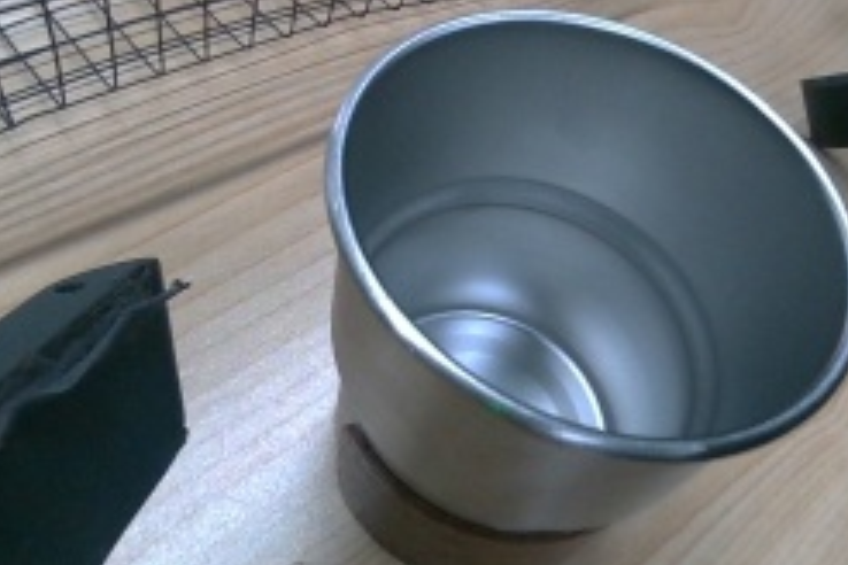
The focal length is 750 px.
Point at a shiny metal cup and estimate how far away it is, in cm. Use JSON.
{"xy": [601, 287], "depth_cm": 16.1}
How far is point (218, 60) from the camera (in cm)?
21.8
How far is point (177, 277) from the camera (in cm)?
17.6
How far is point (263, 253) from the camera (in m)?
0.185
